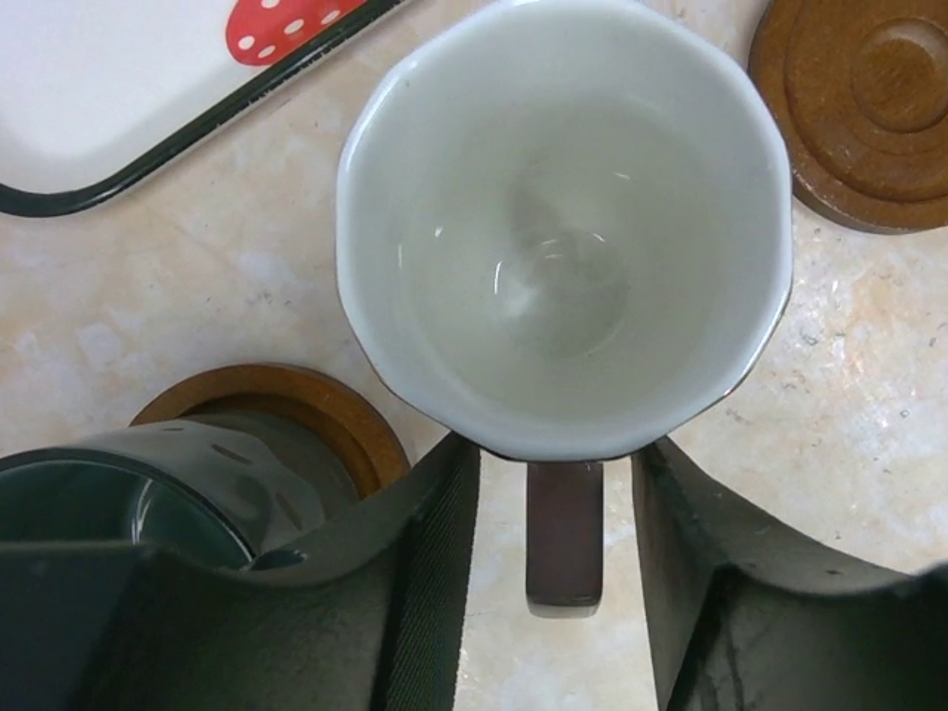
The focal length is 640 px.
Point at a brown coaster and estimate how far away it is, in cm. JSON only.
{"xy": [294, 393], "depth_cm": 22.3}
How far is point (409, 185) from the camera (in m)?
0.11
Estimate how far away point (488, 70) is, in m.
0.11
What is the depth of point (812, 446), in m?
0.24
